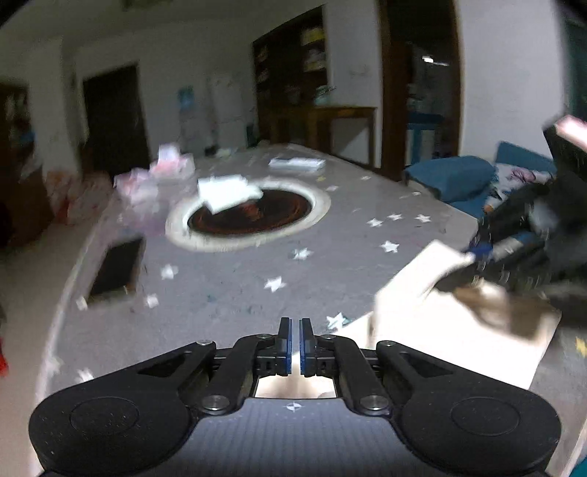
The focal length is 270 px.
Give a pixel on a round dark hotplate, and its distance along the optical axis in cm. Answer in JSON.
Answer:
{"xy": [250, 217], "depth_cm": 47.6}

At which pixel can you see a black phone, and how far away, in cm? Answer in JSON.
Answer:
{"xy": [116, 268], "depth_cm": 33.8}

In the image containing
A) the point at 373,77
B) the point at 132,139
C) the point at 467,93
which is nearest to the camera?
the point at 467,93

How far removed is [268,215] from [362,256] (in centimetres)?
19.9

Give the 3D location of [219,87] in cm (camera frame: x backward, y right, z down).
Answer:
(-367.8, -123.4, -277.3)

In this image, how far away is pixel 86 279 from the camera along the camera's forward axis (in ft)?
1.09

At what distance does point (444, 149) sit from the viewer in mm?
3040

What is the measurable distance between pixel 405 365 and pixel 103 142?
5.09 meters

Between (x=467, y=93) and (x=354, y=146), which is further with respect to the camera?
(x=354, y=146)

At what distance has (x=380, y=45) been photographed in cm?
186.3

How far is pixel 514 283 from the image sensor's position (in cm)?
15.2

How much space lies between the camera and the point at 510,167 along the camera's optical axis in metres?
1.21

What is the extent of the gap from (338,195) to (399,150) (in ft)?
7.78

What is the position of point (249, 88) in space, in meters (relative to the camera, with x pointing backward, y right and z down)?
(-4.218, -0.835, -3.082)

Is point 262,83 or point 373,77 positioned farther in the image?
point 262,83

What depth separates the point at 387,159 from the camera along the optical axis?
2.45m

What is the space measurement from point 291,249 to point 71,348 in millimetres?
313

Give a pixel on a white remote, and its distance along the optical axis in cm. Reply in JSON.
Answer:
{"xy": [297, 163], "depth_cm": 72.1}

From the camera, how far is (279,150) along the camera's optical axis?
969 mm

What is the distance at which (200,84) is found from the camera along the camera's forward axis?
150.08 inches
